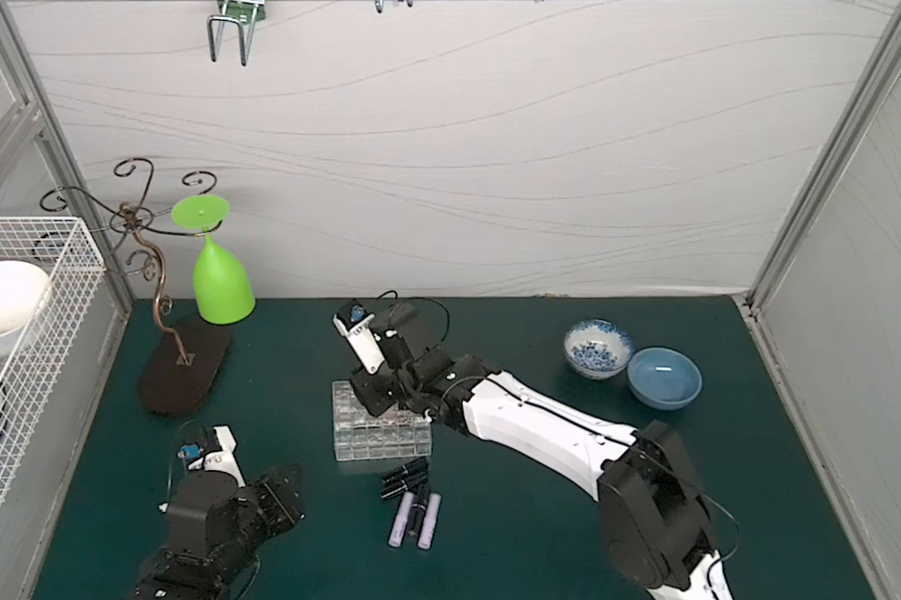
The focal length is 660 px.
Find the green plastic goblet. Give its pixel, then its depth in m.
(223, 294), 0.936 m
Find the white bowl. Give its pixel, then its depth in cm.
(3, 297), 73.6 cm
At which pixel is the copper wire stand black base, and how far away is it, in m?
(178, 375), 1.111 m
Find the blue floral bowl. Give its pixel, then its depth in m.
(597, 350), 1.144 m
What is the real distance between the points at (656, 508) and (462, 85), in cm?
65.1
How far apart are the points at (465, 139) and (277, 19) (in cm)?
31.7
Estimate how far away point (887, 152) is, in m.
0.95
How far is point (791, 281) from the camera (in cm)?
121.5
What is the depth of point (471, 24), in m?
0.90
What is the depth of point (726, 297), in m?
1.28
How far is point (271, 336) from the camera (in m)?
1.18
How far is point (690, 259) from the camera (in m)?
1.22
